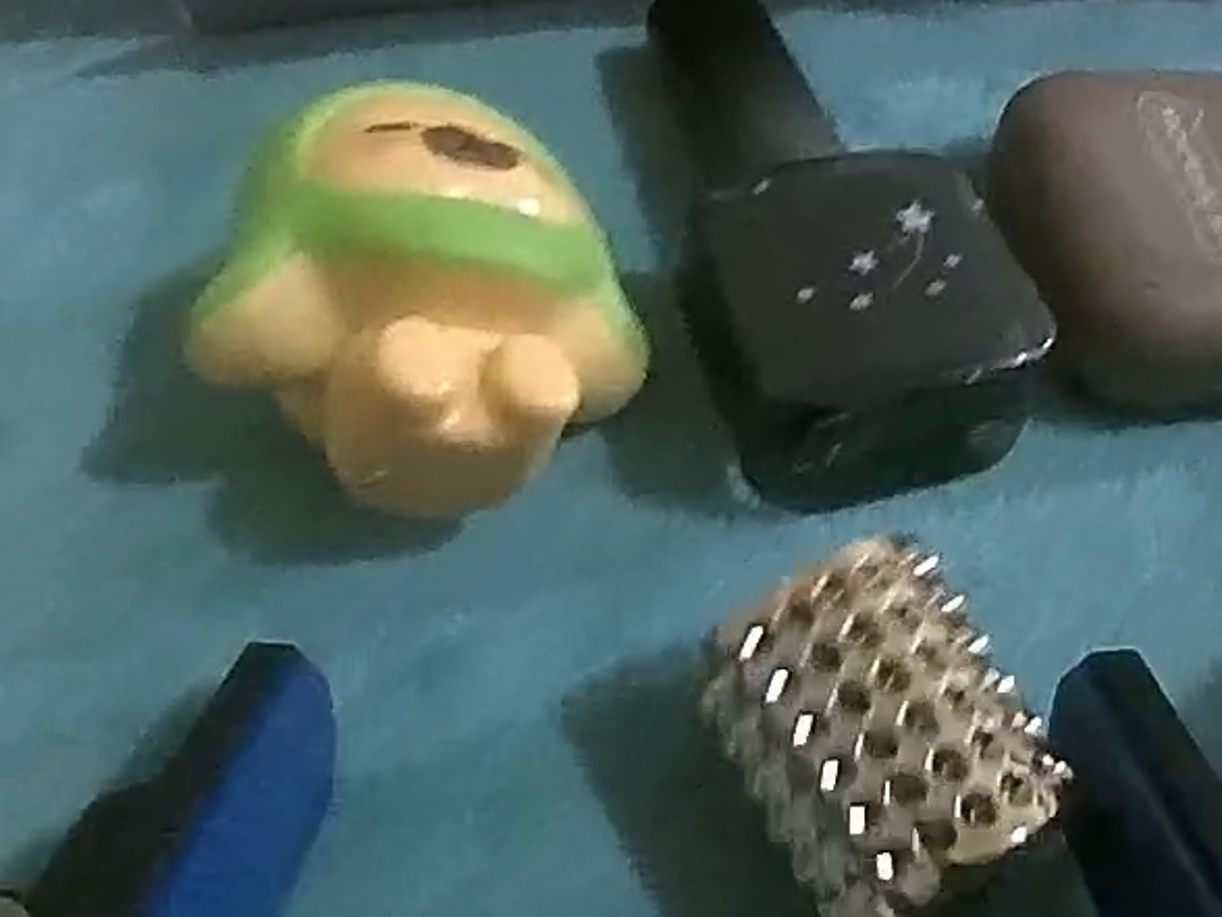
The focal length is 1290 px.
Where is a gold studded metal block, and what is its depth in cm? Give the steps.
Location: (861, 705)
Endpoints: (756, 802), (997, 667)
Size in the image = √((997 - 756)² + (802 - 667)²) = 276 px
Physical size ≈ 2.3 cm
Depth = focal length × physical size / size in the image = 1290 × 2.3 / 276 = 10.7 cm
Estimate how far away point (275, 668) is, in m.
0.105
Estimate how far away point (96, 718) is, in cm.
11.8
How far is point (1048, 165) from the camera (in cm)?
15.2
